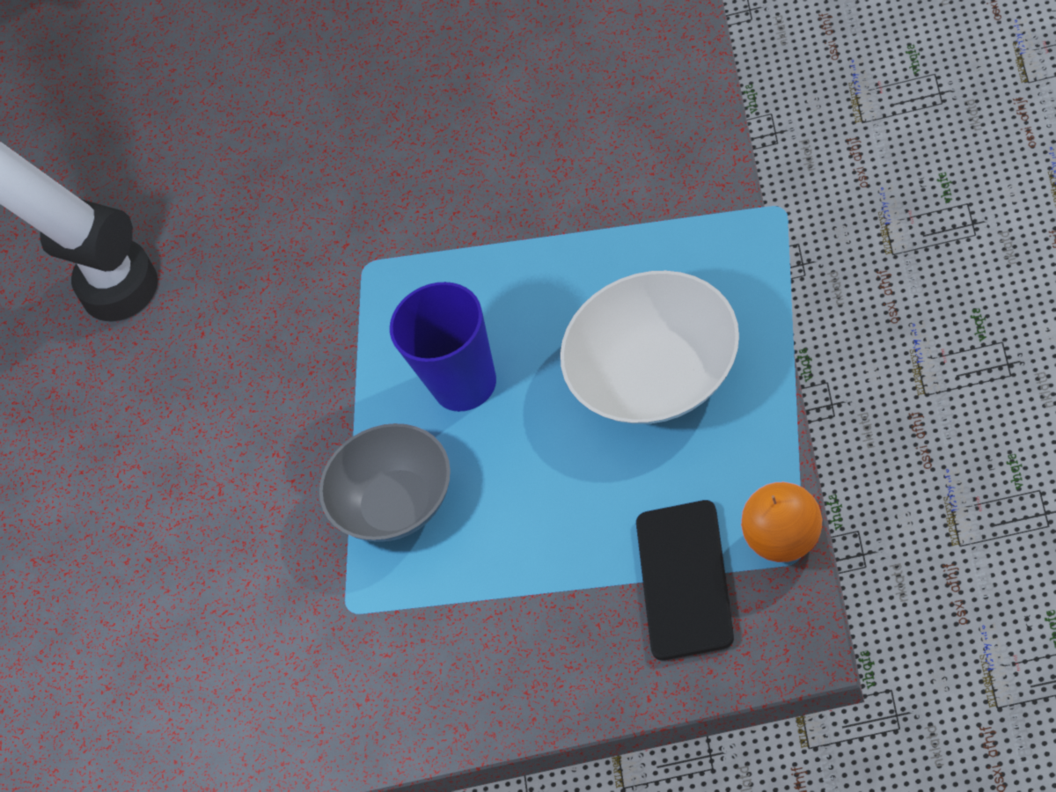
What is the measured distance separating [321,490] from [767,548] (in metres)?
0.400

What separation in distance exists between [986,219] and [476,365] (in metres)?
1.342

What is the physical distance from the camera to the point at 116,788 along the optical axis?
8.305 feet

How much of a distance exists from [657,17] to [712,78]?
0.321 feet

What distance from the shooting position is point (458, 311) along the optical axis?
2636 mm

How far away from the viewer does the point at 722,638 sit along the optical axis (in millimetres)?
2462

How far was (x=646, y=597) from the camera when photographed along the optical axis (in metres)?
2.500

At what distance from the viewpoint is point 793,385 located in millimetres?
2590

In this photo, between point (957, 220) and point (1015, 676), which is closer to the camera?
point (1015, 676)

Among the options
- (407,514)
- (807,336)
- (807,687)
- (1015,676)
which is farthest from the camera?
(807,336)

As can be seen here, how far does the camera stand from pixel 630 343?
264.8 centimetres

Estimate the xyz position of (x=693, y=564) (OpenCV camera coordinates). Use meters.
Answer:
(0.137, 0.139, 2.506)

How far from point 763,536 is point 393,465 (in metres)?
0.359

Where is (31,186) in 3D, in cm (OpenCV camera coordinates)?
(-43.0, -18.1, 262.2)

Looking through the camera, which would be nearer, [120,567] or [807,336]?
[120,567]

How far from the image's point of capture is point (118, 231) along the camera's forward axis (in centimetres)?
274.1

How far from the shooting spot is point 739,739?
3468 millimetres

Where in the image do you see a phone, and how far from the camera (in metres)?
[684,580], 2.500 metres
